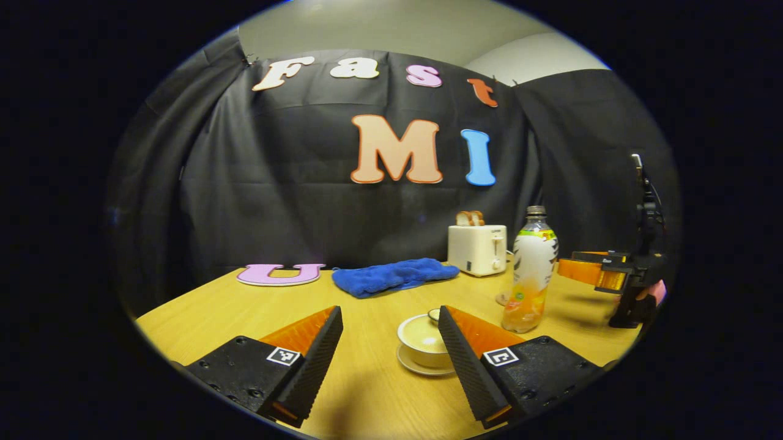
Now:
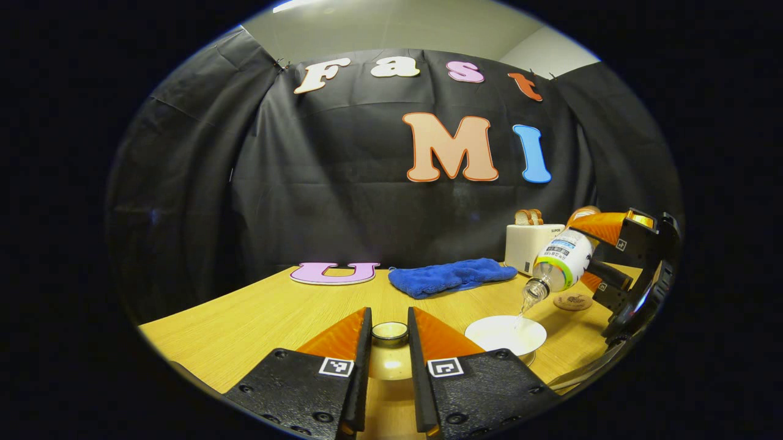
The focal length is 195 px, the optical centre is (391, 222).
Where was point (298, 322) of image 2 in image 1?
[246, 323]
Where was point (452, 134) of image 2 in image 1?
[399, 136]
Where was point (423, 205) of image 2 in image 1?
[366, 206]
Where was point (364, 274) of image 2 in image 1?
[309, 275]
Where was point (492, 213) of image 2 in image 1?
[434, 214]
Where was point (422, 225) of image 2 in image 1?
[364, 226]
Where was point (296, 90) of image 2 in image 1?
[254, 87]
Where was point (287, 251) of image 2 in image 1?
[234, 252]
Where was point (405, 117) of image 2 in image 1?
[354, 119]
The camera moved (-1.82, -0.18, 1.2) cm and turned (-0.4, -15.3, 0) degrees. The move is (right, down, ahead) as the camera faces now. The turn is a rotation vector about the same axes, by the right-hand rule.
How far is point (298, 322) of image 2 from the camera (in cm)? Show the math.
Match in image 1: (246, 323)
Lens distortion: too large to triangulate
Depth ~ 24.2 cm
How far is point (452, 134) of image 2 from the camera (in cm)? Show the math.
Match in image 1: (399, 136)
Lens distortion: too large to triangulate
Depth ~ 66.3 cm
